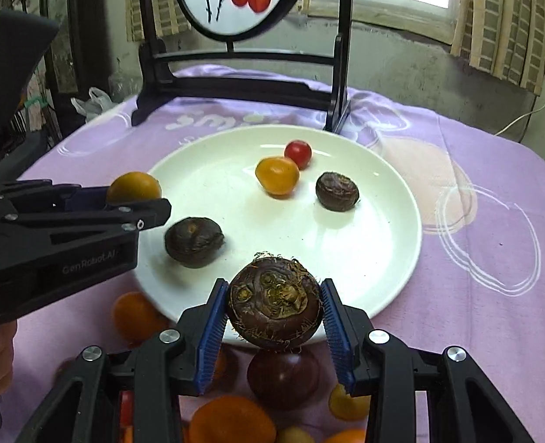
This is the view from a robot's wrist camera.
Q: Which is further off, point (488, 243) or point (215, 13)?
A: Farther: point (215, 13)
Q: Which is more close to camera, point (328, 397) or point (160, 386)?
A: I'd say point (160, 386).
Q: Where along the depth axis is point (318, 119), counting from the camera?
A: Maybe 374 mm.
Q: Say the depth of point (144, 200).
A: It's roughly 152 mm from the lens.
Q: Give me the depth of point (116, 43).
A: About 1080 mm from the camera.
